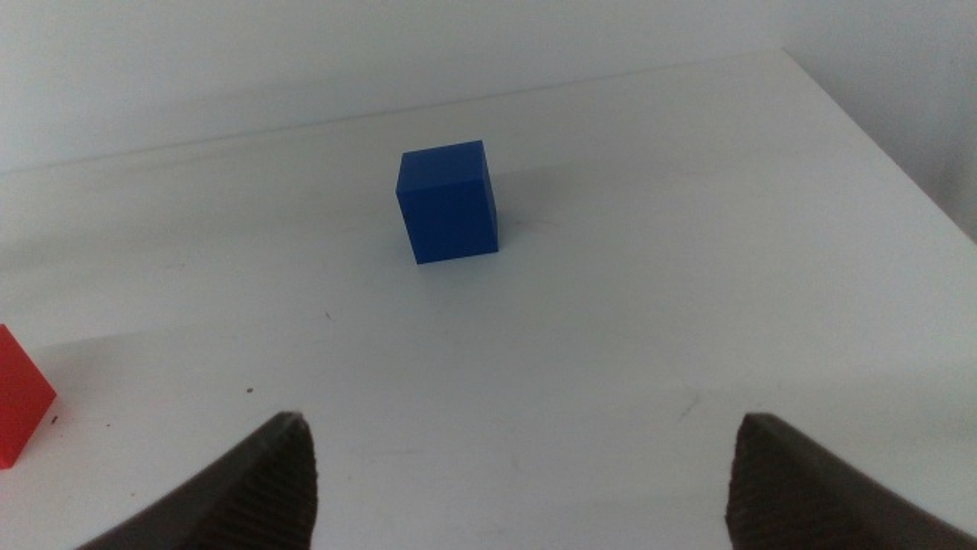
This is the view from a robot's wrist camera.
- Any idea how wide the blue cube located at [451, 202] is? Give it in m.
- Close to 0.054 m.
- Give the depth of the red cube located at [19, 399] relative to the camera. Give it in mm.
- 349 mm from the camera.
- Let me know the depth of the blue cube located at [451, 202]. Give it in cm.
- Maybe 39.8 cm.
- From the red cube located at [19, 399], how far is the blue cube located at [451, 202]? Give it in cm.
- The distance is about 24.4 cm.
